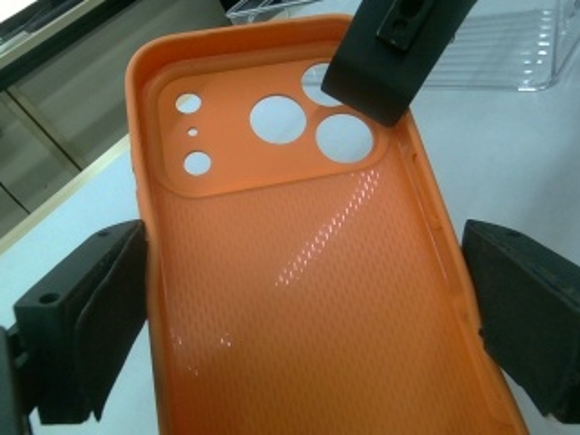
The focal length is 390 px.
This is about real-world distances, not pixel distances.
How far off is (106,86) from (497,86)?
146.8 cm

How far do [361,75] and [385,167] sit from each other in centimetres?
2.4

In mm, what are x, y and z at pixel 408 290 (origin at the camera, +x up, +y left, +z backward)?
(-17, -28, -94)

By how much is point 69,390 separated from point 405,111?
3.57 inches

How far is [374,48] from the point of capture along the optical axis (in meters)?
0.092

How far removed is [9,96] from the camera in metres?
1.201

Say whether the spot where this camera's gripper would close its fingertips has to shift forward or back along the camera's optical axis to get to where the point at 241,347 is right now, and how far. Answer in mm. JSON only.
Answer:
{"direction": "back", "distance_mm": 27}

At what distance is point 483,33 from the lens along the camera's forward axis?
0.296m

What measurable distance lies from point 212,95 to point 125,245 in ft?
0.171

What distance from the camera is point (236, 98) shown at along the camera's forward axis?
11.0 cm

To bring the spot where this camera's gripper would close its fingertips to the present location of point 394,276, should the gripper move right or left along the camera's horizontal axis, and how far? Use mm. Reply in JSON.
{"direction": "right", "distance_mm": 22}

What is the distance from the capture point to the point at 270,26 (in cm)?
10.7

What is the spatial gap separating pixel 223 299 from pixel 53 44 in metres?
1.521

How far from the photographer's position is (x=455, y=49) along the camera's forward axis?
0.295 m

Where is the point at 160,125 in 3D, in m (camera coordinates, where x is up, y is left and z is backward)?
(0.025, 0.035, -0.105)

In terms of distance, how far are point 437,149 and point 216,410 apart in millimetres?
199

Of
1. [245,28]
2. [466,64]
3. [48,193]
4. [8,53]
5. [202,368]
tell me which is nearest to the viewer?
[202,368]

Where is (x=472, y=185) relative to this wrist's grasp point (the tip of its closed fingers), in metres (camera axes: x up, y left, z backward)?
(0.024, -0.090, -0.092)

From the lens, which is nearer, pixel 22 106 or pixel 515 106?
pixel 515 106

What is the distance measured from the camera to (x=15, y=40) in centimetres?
129.3

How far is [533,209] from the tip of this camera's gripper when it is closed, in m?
0.129

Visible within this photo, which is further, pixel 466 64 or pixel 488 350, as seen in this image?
pixel 466 64

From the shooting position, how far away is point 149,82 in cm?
10.5

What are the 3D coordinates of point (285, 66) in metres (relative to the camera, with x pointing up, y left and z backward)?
(0.044, 0.001, -0.114)

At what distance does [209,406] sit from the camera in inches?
3.24

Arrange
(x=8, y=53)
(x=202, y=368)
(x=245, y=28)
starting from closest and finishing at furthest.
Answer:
1. (x=202, y=368)
2. (x=245, y=28)
3. (x=8, y=53)

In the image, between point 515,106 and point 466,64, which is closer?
point 515,106
